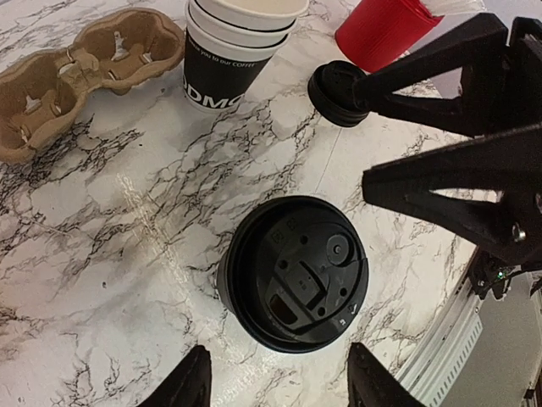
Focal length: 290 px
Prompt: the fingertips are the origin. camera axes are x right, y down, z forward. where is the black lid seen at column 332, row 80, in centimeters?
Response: [6.8, -20.9, 22.9]

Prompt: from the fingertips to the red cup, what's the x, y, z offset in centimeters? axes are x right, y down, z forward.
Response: [15.1, -31.1, 24.4]

